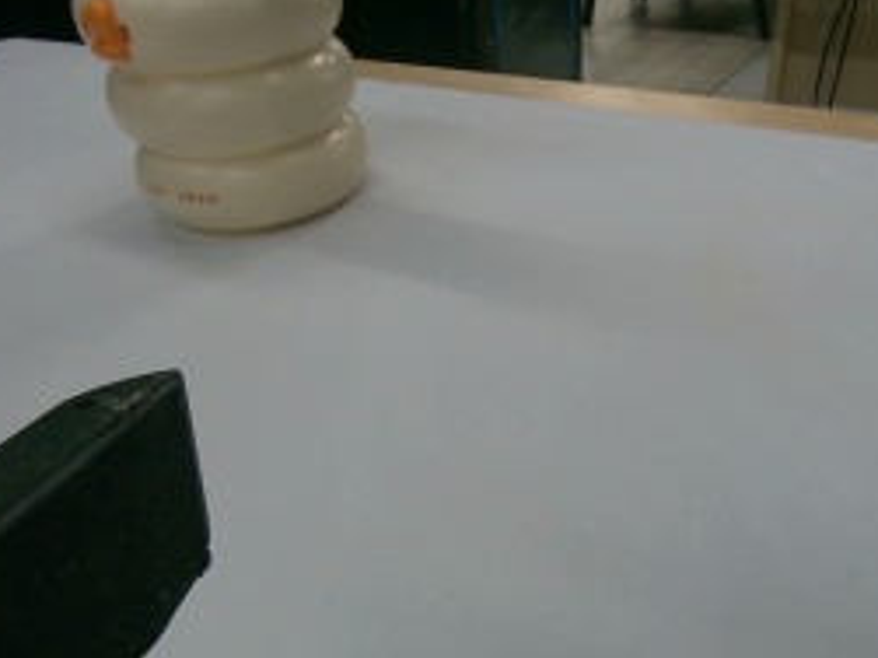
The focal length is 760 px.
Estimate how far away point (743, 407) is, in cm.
22.1
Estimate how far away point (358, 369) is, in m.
0.25
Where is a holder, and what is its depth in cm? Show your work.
Position in the image: (239, 120)
Edge pixels: (110, 110), (351, 110)
Apparent size = 351 − 110 = 241 px
Actual size ≈ 9.5 cm
Depth = focal length × actual size / apparent size = 760 × 9.5 / 241 = 30.0 cm
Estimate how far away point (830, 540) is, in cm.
18.1
